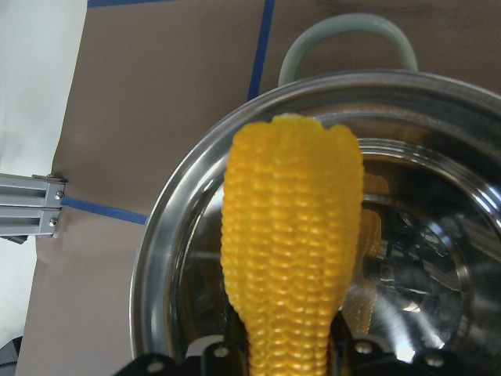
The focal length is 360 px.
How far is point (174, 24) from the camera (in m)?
0.381
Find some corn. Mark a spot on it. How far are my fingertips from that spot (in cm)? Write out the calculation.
Where the fingertips would meet: at (280, 319), depth ≈ 16.0 cm
Corn: at (294, 174), depth ≈ 11.8 cm
Ahead = object depth − fingertip depth = 11.8 − 16.0 = -4.2 cm
Right of the fingertips ≈ 0.1 cm
Down from the fingertips ≈ -6.3 cm
Distance = √(ahead² + right² + down²) = √((-4.2)² + 0.1² + (-6.3)²) = 7.6 cm
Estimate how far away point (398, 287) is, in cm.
24.3
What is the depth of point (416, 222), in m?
0.239
